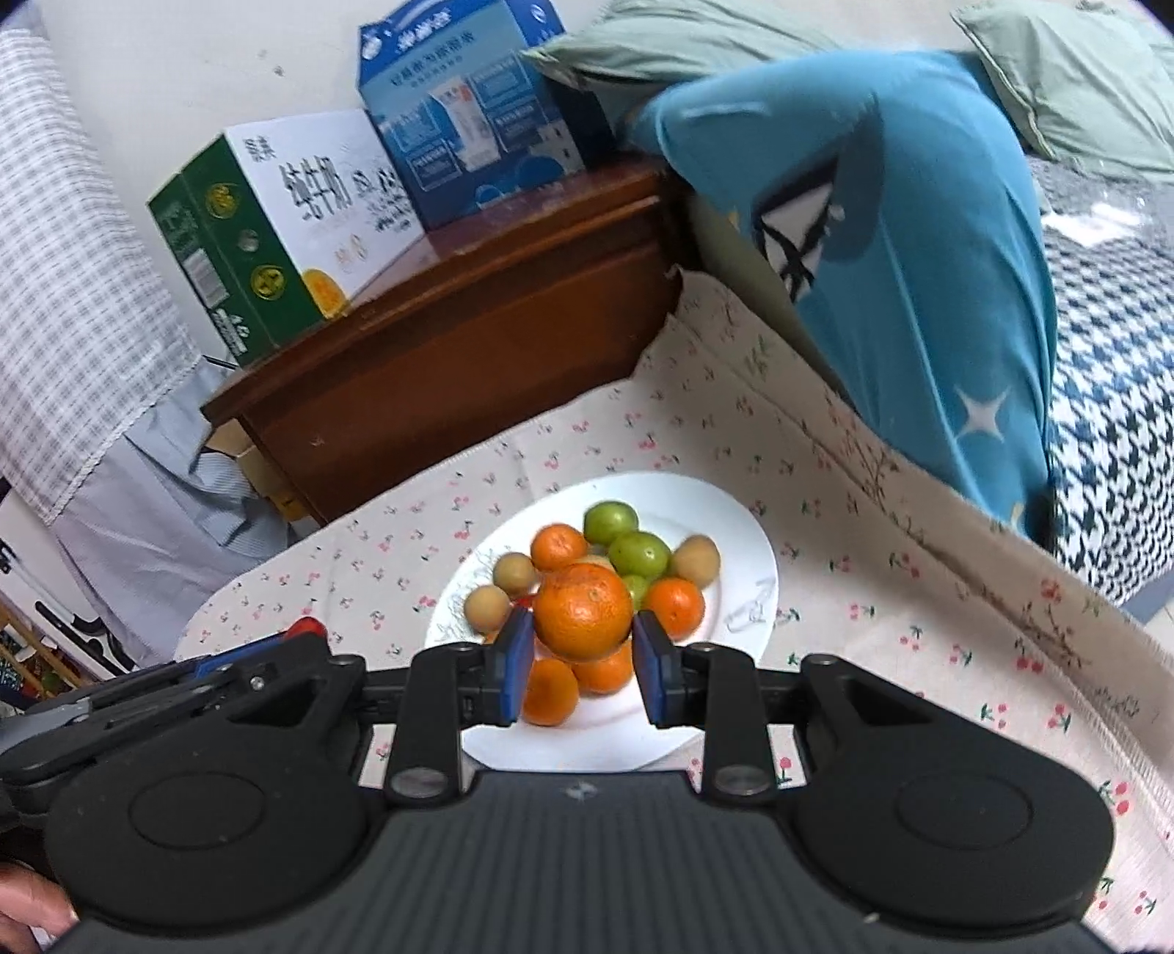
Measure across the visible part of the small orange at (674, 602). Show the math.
Actual size: about 3.1 cm
Opposite edges: (655, 581), (697, 627)
Size in the image = sqrt((697 - 655)^2 + (627 - 581)^2) = 62 px
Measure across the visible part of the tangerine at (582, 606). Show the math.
Actual size: about 2.6 cm
Opposite edges: (582, 563), (582, 662)
Size in the image = 662 - 563 = 99 px
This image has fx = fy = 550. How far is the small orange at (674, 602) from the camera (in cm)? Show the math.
Depth = focal length * actual size / size in the image = 550 * 3.1 / 62 = 27.5 cm
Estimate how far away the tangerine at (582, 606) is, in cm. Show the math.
Depth = focal length * actual size / size in the image = 550 * 2.6 / 99 = 14.4 cm
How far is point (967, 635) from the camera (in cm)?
19.4
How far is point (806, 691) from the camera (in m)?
0.081
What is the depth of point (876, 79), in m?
0.124
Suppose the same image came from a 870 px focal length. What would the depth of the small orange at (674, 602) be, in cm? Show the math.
Depth = focal length * actual size / size in the image = 870 * 3.1 / 62 = 43.5 cm
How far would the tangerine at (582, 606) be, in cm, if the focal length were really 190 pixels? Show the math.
Depth = focal length * actual size / size in the image = 190 * 2.6 / 99 = 5.0 cm
